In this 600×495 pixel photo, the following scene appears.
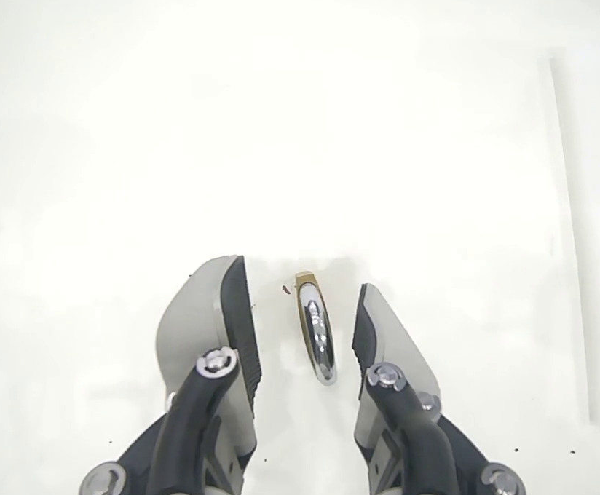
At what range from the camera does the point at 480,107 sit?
173 mm

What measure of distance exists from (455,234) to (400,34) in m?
0.10

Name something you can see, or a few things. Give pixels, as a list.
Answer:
- lock (314, 340)

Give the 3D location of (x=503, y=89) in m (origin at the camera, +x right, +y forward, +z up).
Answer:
(0.099, 0.174, 0.077)

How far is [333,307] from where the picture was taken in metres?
0.17

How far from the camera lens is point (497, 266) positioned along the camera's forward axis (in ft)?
0.56

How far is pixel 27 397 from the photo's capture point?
0.556ft

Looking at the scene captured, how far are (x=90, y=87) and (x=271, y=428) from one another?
0.19 metres

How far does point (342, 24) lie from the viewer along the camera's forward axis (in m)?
0.17

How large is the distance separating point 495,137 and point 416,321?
9.8 centimetres

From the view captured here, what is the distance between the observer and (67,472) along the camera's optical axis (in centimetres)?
16.8

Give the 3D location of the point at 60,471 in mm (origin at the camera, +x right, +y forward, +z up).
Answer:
(-128, 168, -118)

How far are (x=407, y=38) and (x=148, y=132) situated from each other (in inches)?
5.12

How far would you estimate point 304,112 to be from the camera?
17.3 centimetres

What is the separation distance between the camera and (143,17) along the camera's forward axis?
0.17 meters
